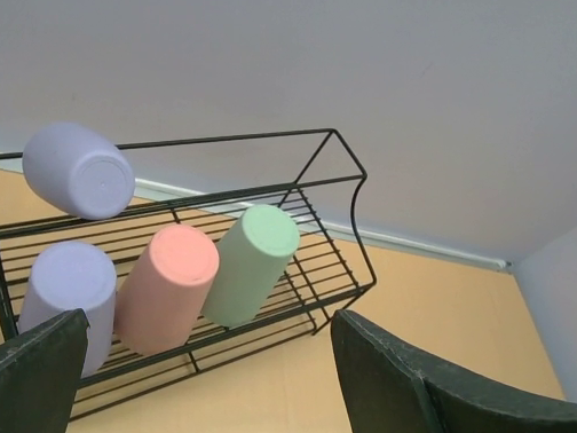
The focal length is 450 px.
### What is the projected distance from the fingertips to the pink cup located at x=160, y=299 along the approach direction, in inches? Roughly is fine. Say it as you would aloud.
five inches

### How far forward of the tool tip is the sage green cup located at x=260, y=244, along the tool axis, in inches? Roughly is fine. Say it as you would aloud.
eight inches

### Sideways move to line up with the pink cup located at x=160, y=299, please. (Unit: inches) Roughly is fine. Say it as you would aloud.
left by two inches

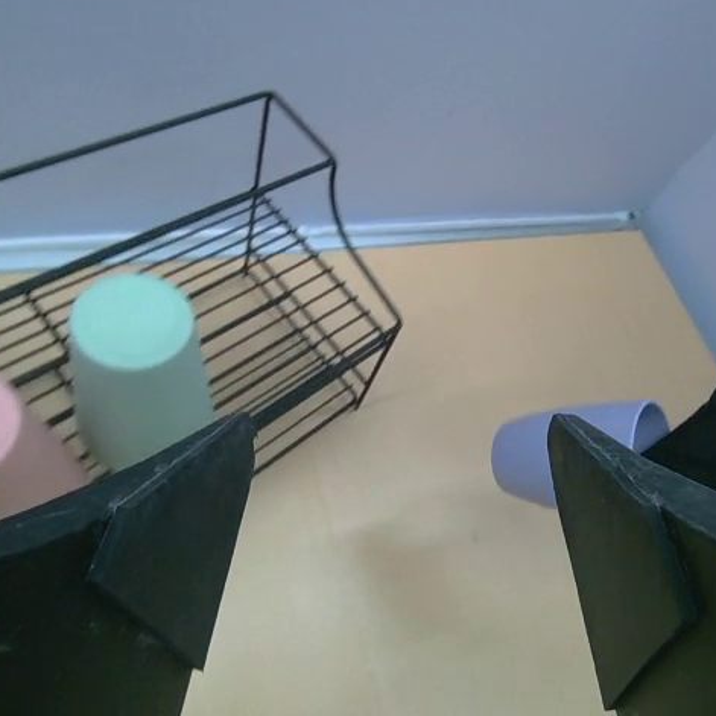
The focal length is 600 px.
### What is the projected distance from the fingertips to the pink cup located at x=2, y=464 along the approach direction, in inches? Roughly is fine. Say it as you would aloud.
two inches

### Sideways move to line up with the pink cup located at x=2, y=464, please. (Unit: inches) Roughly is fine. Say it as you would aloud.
left by seven inches

